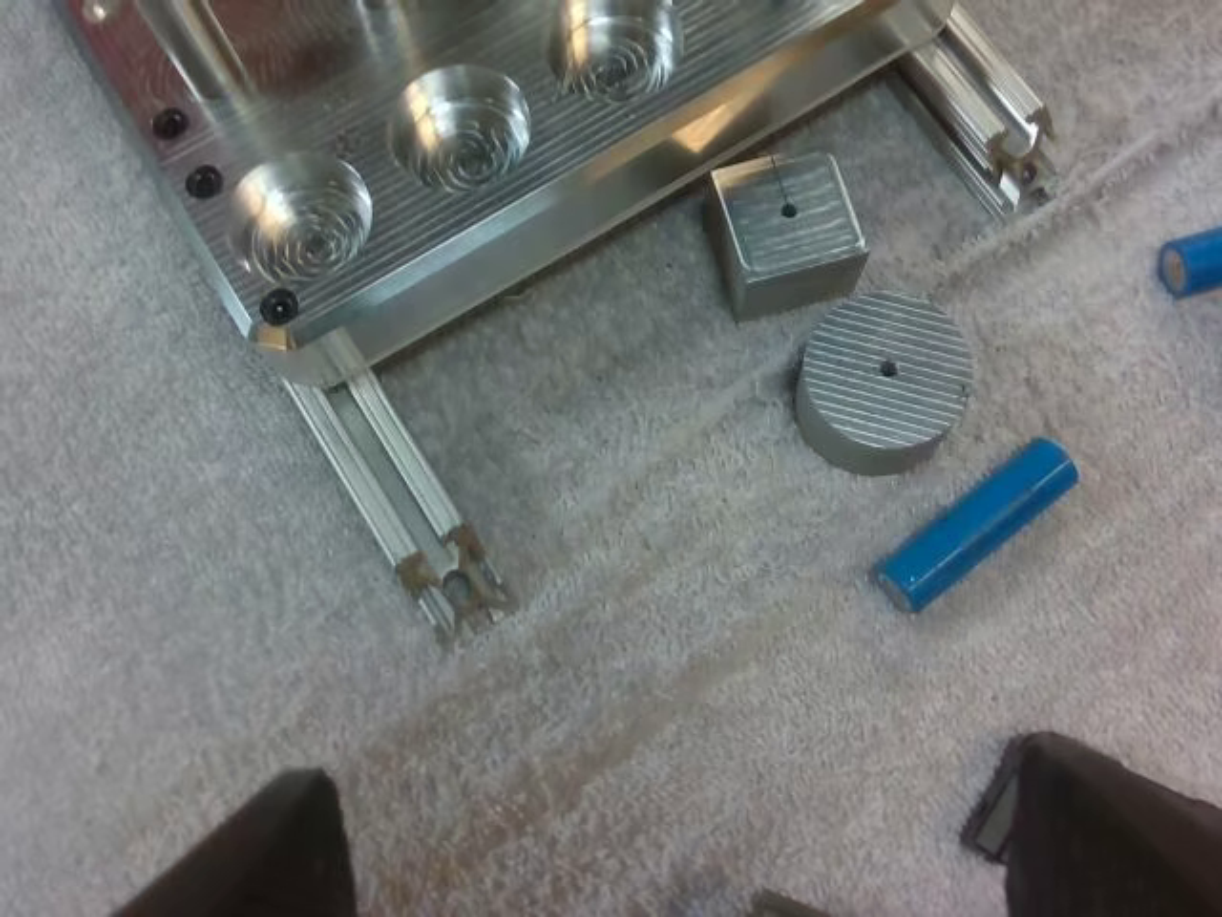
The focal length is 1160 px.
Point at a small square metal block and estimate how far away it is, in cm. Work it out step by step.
Pixel: (791, 247)
Opposite edges: (767, 156), (804, 305)
Size in the image = √((804 − 767)² + (305 − 156)²) = 154 px
Actual size ≈ 4.7 cm
Depth = focal length × actual size ÷ size in the image = 1160 × 4.7 ÷ 154 = 35.4 cm
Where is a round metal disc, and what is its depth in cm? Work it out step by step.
Pixel: (884, 390)
Opposite edges: (884, 295), (884, 474)
Size in the image = 474 − 295 = 179 px
Actual size ≈ 5.4 cm
Depth = focal length × actual size ÷ size in the image = 1160 × 5.4 ÷ 179 = 35.0 cm
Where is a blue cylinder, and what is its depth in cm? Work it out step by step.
Pixel: (948, 549)
Opposite edges: (888, 597), (1066, 455)
Size in the image = √((1066 − 888)² + (597 − 455)²) = 228 px
Actual size ≈ 6.7 cm
Depth = focal length × actual size ÷ size in the image = 1160 × 6.7 ÷ 228 = 34.1 cm
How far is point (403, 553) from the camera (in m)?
0.337
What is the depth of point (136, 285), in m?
0.388
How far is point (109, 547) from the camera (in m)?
0.363
